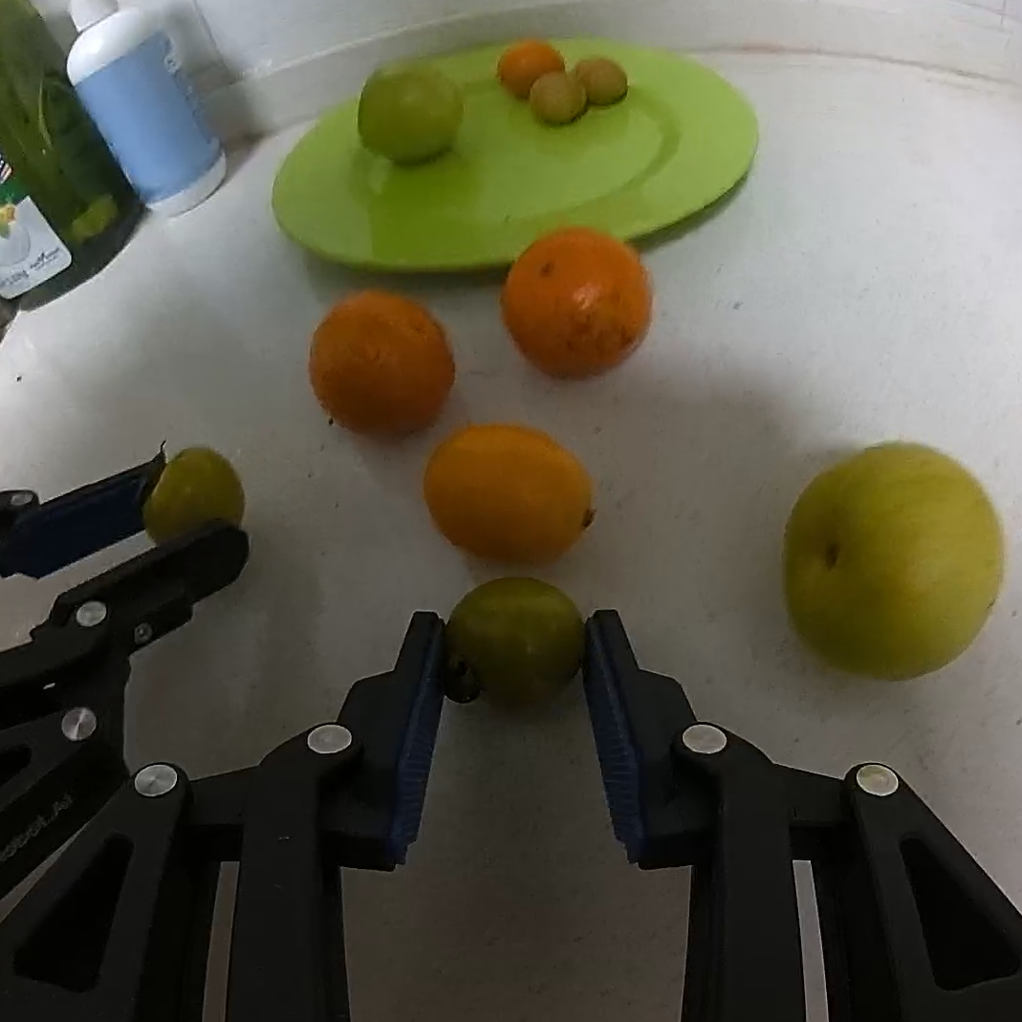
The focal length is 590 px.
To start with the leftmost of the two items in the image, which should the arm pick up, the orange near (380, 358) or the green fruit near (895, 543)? The orange.
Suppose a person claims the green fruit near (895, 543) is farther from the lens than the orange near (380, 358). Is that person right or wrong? Wrong.
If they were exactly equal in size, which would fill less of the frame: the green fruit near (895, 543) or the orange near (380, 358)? The orange.
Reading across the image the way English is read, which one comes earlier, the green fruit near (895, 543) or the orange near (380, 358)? The orange.
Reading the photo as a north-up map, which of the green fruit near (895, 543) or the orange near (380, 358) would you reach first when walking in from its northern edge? The orange.
